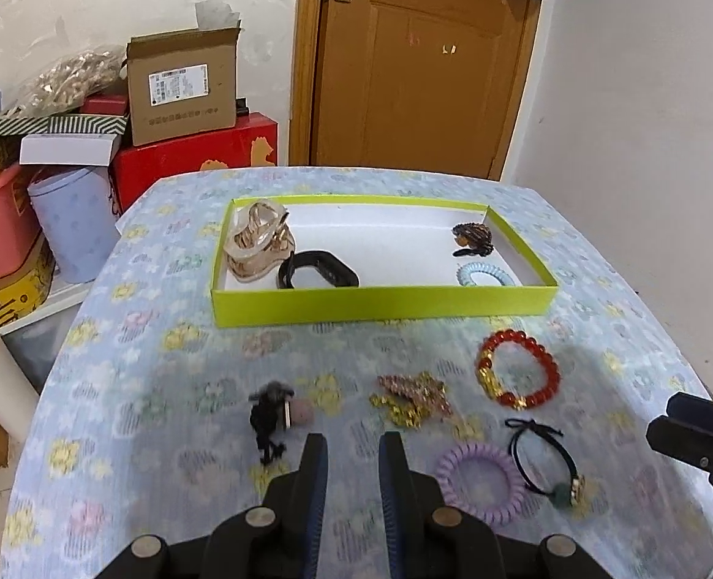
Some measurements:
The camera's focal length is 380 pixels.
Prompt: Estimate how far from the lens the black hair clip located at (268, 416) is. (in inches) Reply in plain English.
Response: The camera is separated from the black hair clip located at (268, 416) by 7.5 in.

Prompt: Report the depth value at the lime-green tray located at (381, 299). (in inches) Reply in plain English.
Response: Relative to the camera, the lime-green tray located at (381, 299) sits at a depth of 10.4 in.

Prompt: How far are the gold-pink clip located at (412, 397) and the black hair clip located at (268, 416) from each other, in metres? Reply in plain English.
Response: The Euclidean distance from the gold-pink clip located at (412, 397) to the black hair clip located at (268, 416) measures 0.088 m.

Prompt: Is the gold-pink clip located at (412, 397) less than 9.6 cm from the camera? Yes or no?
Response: no

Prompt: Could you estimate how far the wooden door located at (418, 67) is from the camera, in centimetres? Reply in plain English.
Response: The distance between the lens and the wooden door located at (418, 67) is 103.3 cm.

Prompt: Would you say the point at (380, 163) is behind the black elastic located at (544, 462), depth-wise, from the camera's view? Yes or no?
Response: yes

